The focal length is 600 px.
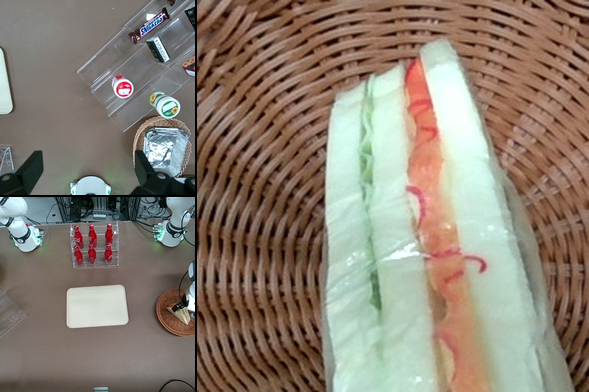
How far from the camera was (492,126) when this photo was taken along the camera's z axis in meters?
0.22

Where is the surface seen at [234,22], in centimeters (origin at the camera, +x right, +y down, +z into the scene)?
(-5.4, -6.1, 22.6)

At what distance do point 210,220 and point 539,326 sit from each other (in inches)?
5.95

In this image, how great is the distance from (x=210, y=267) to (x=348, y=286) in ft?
0.37

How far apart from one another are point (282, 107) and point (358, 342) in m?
0.12

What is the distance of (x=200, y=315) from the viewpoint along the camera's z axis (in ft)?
0.82

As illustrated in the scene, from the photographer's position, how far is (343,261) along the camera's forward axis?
15.5cm

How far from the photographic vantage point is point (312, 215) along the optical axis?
238 millimetres

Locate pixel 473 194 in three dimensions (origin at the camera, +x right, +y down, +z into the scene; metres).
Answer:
(0.020, 0.000, 0.148)

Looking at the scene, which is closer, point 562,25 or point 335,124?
point 335,124

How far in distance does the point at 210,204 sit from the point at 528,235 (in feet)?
0.42

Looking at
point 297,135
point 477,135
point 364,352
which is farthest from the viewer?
point 297,135

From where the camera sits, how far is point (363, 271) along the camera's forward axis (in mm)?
150

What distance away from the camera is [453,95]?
0.549 ft

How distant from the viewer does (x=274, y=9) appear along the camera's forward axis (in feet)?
0.74

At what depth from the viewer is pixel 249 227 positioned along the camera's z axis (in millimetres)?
242

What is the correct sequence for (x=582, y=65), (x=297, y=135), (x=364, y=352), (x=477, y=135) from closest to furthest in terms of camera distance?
(x=364, y=352) < (x=477, y=135) < (x=582, y=65) < (x=297, y=135)

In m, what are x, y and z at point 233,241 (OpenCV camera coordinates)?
(-0.060, 0.018, 0.243)

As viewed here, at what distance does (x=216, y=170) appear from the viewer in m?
0.24

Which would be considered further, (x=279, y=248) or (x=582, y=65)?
(x=279, y=248)

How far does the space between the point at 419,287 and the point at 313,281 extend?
105mm

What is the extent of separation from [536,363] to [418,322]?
1.12 inches
